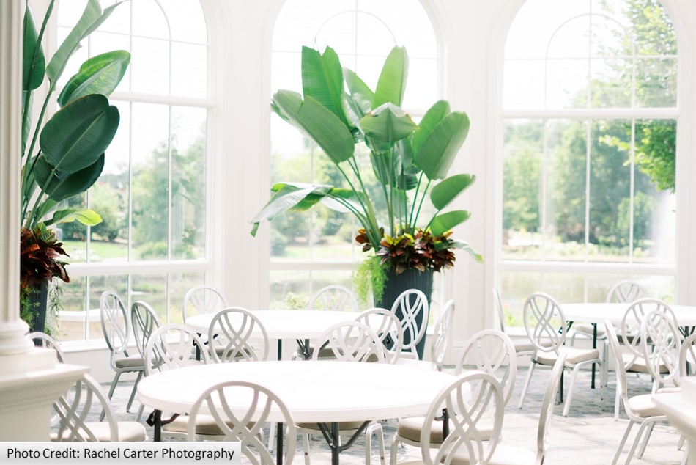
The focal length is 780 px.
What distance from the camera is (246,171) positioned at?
6.52 m

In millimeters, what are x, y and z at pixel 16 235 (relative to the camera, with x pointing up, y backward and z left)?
(-7, -2076, 878)

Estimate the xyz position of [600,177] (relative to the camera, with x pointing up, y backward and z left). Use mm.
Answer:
(494, -6996, -2254)

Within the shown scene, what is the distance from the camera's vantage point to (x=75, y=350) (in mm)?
5906

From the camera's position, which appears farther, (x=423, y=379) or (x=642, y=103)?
(x=642, y=103)

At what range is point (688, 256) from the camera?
265 inches

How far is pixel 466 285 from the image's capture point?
6988 mm

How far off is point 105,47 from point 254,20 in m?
1.24

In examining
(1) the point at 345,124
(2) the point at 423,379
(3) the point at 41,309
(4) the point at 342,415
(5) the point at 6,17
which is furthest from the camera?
(1) the point at 345,124

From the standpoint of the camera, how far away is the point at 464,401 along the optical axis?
117 inches

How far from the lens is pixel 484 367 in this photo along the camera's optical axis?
3.39m

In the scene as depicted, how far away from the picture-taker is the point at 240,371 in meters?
3.12

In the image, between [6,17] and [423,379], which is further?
[423,379]

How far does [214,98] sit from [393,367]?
386 cm

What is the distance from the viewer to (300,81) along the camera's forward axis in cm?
682

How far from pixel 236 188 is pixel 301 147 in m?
0.71

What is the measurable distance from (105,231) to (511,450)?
4152 millimetres

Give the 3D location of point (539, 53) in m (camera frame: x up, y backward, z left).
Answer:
(1.59, -6.97, -1.70)

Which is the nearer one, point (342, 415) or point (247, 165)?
point (342, 415)

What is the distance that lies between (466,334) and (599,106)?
7.67 ft

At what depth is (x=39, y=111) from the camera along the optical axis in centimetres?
563

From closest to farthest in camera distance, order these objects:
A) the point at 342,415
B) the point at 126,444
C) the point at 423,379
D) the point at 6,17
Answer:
the point at 126,444 → the point at 6,17 → the point at 342,415 → the point at 423,379

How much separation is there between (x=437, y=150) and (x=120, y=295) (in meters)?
2.73
